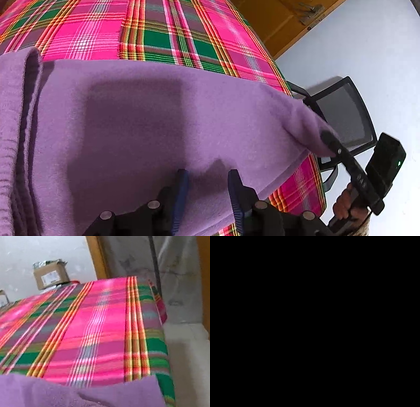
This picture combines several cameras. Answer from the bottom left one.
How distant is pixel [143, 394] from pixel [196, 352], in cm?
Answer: approx 135.6 cm
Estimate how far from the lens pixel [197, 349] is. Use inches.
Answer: The depth is 54.7 in.
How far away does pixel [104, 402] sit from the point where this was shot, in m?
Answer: It's 0.171 m away.
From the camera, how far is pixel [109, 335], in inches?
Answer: I'd estimate 12.5 in.
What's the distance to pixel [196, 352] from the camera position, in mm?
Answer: Somewhere near 1362 mm.
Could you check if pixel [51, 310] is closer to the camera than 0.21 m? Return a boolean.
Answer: false
